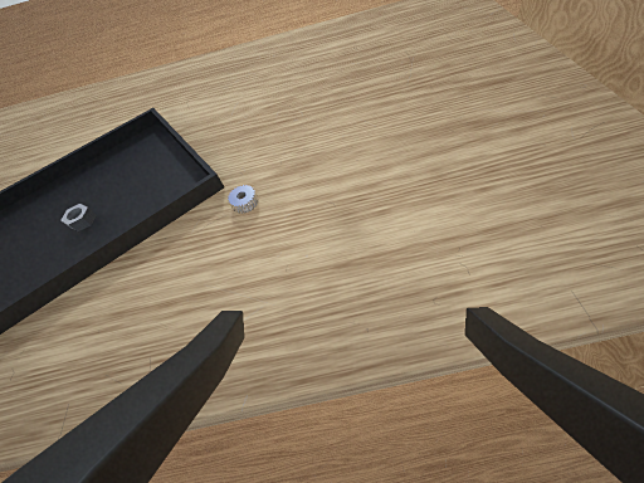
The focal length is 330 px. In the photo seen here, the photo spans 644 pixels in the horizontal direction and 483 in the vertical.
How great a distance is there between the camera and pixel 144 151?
1.379 ft

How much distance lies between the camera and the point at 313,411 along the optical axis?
795mm

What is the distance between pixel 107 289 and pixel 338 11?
232.1cm

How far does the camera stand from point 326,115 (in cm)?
40.3

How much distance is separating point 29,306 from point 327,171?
1.012 feet

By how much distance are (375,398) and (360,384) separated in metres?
0.639

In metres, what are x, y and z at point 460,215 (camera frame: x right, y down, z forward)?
(0.122, -0.023, 0.286)

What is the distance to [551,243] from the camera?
0.257 metres

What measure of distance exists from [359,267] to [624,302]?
0.184 m

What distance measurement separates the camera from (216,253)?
1.013ft

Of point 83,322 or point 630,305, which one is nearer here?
point 630,305

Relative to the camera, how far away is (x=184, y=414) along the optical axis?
0.076m

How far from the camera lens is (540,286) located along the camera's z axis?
0.785ft

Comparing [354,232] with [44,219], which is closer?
[354,232]

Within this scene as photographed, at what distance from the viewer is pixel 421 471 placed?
27.36 inches

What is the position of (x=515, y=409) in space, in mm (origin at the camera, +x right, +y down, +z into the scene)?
(430, 374, 728)

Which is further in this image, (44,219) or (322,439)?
(322,439)
